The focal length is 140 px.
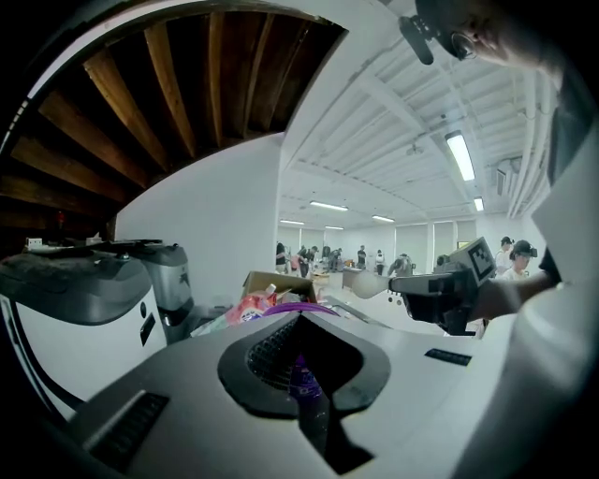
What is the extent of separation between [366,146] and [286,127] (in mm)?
1151

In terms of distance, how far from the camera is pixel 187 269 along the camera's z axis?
96.9cm

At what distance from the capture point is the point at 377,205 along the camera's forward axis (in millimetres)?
3771

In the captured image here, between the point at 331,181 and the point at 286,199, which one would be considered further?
the point at 286,199

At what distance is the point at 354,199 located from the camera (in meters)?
3.627

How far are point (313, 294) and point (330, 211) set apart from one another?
3.755 m

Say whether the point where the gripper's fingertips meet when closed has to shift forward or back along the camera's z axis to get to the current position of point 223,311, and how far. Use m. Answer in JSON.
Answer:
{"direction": "forward", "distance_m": 0.773}

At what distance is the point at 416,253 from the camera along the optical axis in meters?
4.075

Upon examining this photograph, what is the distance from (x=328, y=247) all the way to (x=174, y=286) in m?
4.737

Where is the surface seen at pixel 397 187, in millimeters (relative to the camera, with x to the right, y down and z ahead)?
(2254, -1228, 2723)

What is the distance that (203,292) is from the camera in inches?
47.92

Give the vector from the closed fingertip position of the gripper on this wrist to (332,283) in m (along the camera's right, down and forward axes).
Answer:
(1.196, 1.438, 4.644)

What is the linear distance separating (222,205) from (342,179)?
227.5 cm

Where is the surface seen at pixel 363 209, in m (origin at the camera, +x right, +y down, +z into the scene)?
(2.108, -1.044, 4.267)

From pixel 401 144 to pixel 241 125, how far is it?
6.536ft

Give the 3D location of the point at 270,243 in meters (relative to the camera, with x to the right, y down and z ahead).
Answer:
(-0.309, 0.026, 1.528)

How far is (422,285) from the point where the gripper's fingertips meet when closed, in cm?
19.5

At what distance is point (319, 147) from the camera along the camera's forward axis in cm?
186.2

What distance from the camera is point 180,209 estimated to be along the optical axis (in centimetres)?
110.4

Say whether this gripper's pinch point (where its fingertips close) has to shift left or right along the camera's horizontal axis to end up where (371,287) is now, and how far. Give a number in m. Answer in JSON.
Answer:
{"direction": "right", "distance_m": 0.114}

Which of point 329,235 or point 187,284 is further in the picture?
point 329,235

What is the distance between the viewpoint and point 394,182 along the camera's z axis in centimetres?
253.5

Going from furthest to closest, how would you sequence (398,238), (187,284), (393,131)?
(398,238) → (393,131) → (187,284)

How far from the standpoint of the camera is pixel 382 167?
2.122m

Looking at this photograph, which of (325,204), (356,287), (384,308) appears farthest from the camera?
(325,204)

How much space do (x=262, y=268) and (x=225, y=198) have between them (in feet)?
2.724

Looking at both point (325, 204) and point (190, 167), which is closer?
point (190, 167)
